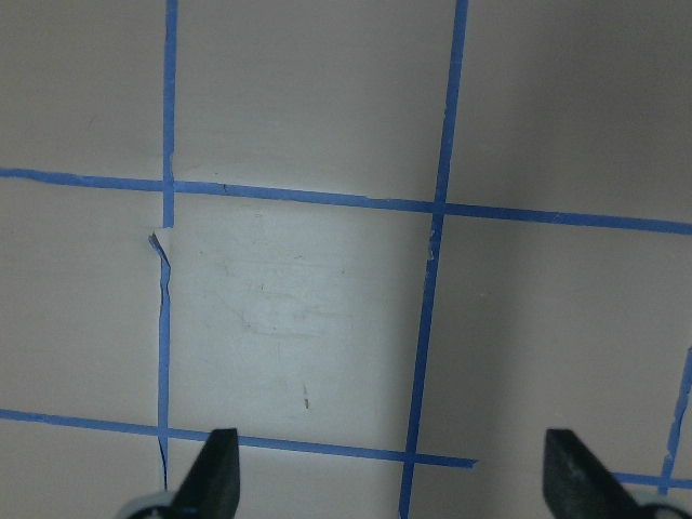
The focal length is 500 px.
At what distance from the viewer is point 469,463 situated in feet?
1.573

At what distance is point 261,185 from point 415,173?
136 mm

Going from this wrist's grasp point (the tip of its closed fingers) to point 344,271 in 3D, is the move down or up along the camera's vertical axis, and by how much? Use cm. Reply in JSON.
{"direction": "up", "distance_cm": 4.6}

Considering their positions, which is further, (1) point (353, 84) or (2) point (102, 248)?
(2) point (102, 248)

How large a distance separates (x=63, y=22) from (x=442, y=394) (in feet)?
1.543

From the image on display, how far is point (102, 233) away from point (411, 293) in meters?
0.288

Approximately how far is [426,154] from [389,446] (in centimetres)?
27.6

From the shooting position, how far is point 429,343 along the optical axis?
1.511ft

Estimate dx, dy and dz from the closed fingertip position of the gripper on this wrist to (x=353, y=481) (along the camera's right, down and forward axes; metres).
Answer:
(-0.010, 0.160, 0.328)

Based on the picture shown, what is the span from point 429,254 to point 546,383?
163 mm

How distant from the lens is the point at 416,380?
46.7 cm

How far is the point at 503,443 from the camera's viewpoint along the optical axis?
1.556 feet

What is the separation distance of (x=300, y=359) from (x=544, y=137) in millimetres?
293

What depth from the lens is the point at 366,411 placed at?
0.475 m

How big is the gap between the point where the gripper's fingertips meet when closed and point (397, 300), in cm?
29.7

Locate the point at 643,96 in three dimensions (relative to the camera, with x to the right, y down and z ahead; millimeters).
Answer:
(244, -135, 415)

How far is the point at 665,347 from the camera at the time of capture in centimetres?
45.1

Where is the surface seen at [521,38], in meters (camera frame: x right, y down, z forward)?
(0.141, -0.181, 0.411)

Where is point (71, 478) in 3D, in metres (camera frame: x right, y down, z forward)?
(-0.282, 0.223, 0.504)

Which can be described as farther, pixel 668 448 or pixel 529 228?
pixel 668 448

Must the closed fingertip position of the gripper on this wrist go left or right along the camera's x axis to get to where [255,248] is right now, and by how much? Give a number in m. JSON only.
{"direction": "left", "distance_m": 0.098}

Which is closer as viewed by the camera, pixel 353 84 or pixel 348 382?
pixel 353 84

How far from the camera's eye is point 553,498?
13.9 centimetres

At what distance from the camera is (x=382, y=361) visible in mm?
466

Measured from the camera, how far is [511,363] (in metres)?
0.460
